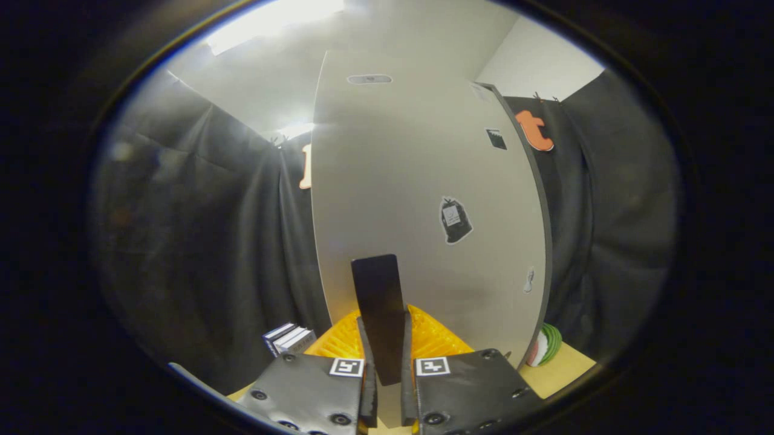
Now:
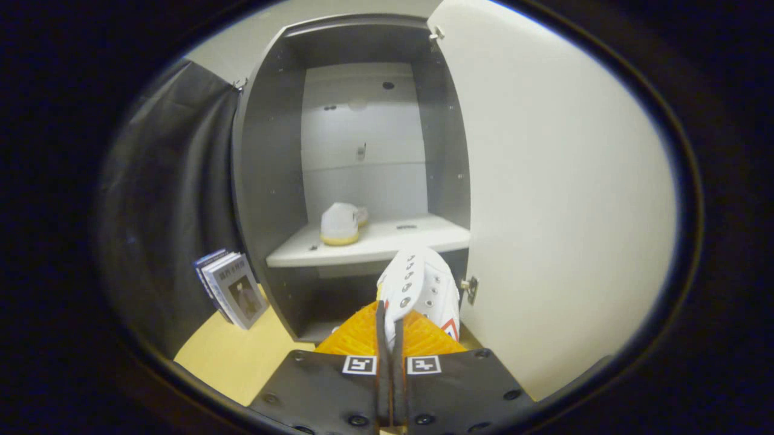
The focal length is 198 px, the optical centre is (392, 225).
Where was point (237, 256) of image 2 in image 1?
[306, 331]
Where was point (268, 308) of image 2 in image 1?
hidden
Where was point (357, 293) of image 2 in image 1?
hidden
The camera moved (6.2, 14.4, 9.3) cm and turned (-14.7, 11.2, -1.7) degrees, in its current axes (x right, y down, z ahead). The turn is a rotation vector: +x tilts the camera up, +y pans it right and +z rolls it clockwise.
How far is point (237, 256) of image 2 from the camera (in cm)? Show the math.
Match in image 1: (306, 331)
Lens distortion: too large to triangulate
Depth by eye ≈ 44.0 cm
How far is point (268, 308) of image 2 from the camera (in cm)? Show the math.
Match in image 1: hidden, so can't triangulate
Depth by eye ≈ 53.6 cm
